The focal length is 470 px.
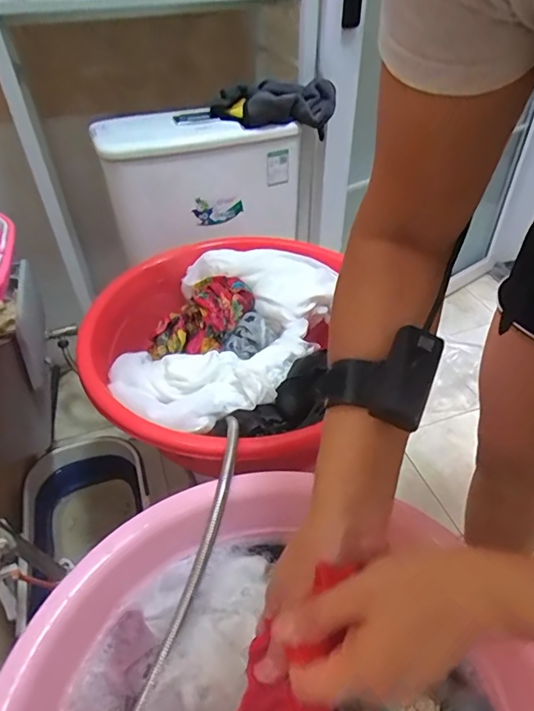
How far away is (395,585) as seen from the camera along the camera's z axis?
0.260m

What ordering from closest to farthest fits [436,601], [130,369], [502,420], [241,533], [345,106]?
1. [436,601]
2. [241,533]
3. [502,420]
4. [130,369]
5. [345,106]

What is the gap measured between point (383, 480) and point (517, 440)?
340 millimetres

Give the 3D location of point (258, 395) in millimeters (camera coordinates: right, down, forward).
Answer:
(-11, 51, 616)

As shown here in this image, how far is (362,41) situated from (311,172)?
248 mm

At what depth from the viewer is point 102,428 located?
4.234ft

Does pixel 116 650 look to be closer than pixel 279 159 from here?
Yes

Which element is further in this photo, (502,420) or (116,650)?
(502,420)

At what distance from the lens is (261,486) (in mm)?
512

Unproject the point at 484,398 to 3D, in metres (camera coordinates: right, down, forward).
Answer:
(0.291, 0.057, 0.636)

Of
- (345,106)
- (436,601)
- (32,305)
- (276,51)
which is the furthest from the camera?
(276,51)

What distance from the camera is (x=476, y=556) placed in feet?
0.864

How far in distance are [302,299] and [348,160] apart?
1.498ft

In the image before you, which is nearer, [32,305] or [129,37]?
[32,305]

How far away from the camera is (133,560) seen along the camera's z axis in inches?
18.15

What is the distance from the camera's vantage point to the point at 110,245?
60.26 inches

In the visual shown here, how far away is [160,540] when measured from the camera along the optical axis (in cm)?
47.4

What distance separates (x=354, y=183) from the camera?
1106mm

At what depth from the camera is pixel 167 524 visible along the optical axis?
48.1 cm

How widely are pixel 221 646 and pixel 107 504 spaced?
0.730m

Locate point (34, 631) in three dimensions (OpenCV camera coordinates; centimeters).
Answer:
(-19.9, 23.7, 40.8)

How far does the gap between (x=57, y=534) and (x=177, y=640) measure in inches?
28.27

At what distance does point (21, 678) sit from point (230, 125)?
867 mm
